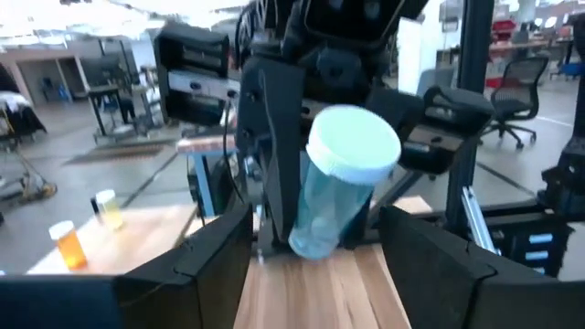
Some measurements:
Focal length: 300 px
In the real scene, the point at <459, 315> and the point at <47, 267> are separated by 53 centimeters, point to point.
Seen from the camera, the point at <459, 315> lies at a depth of 6 centimeters.
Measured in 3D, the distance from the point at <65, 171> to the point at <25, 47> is 235 centimeters.
